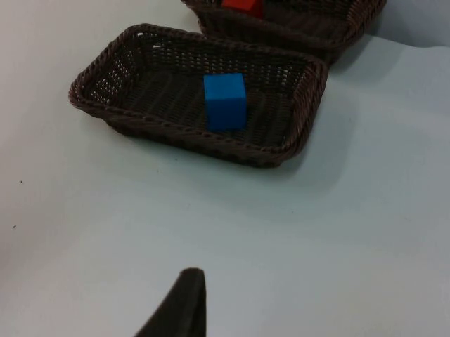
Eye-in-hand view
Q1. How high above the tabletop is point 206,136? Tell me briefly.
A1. Its height is 4.8 cm.

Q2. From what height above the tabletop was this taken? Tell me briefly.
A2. It's 37.9 cm up.

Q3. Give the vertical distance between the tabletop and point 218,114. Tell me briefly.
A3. Its height is 3.6 cm.

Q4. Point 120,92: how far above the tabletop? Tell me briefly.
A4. Its height is 1.9 cm.

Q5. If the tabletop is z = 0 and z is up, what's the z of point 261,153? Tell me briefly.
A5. It's 5.6 cm up.

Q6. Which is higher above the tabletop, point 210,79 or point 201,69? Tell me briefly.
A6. Point 210,79 is higher.

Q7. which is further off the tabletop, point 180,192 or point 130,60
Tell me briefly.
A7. It's point 130,60.

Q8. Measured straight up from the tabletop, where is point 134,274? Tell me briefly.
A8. Its height is 0.0 cm.

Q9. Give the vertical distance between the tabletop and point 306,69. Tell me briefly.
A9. It's 5.1 cm up.

